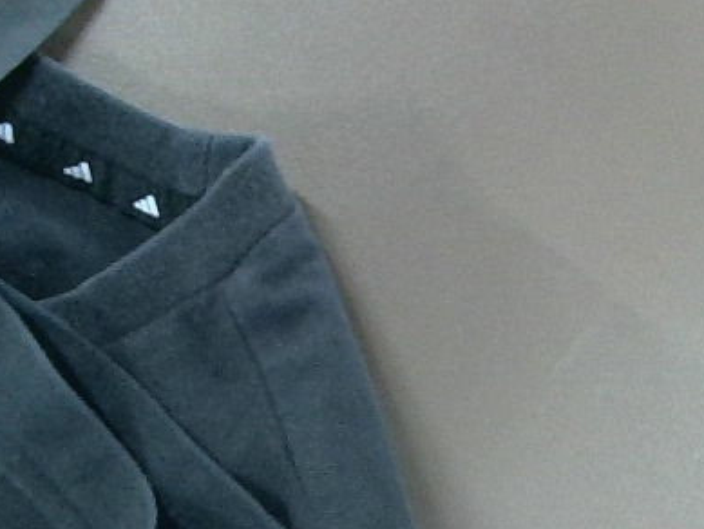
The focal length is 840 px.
Looking through the camera, the point at (390, 127) is about 7.6 inches away.
Along the camera's viewing axis, the point at (404, 113) is 7.6 inches out.
The direct distance between the point at (404, 113) and the point at (686, 459) works out to 4.0 inches.
From the viewpoint of this photo, the point at (29, 176) is 7.5 inches away.
